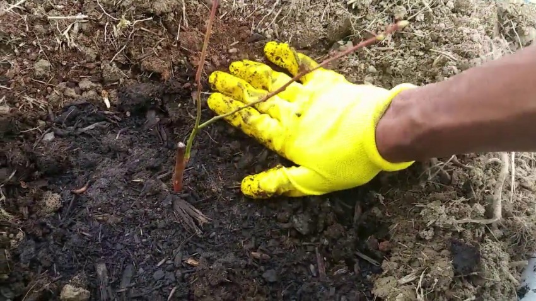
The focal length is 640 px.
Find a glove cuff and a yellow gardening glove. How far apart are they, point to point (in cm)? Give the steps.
Glove cuff: pixel (372, 132), depth ≈ 60.0 cm
Yellow gardening glove: pixel (304, 123), depth ≈ 63.8 cm
Gap in the image plane ≈ 6.2 cm
Depth gap = 63.8 − 60.0 = 3.8 cm
Total distance = √(gap in the image plane² + depth gap²) = √(6.2² + 3.8²) = 7.3 cm
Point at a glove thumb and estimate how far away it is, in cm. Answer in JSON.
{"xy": [280, 182], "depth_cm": 62.3}
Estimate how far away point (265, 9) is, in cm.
71.0
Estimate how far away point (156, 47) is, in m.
0.67
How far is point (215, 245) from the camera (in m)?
0.62
